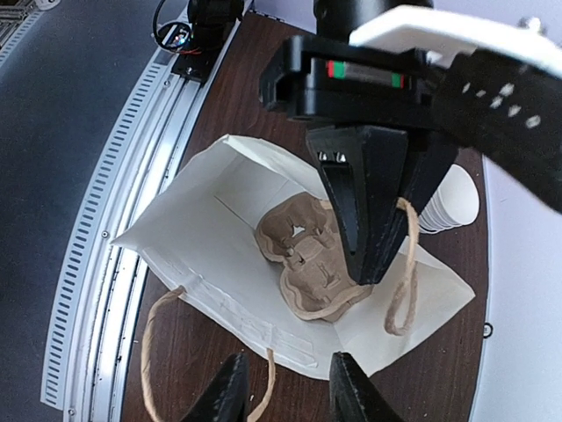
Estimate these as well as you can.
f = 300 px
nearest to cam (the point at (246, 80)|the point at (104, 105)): point at (104, 105)
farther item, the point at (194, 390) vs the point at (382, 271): point at (194, 390)
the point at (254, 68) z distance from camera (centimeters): 52.8
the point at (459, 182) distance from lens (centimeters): 37.5
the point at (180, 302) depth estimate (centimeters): 38.4
